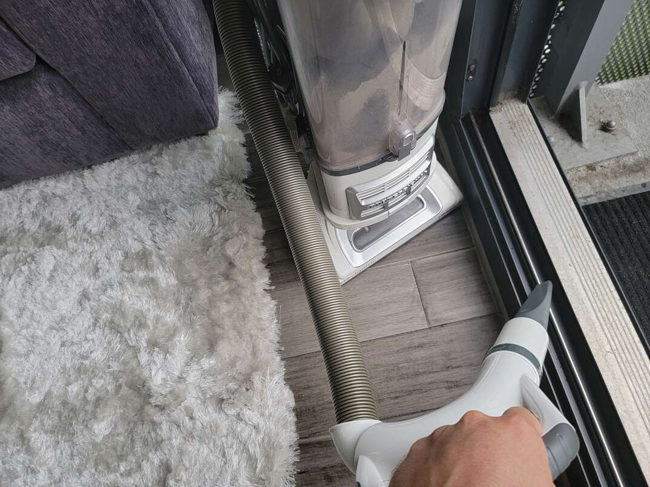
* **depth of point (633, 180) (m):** 1.14
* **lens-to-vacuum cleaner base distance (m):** 1.26
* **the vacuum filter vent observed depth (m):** 1.07
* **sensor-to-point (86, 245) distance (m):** 1.38
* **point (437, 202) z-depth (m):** 1.27
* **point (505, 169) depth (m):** 1.19
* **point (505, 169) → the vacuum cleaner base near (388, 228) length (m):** 0.23
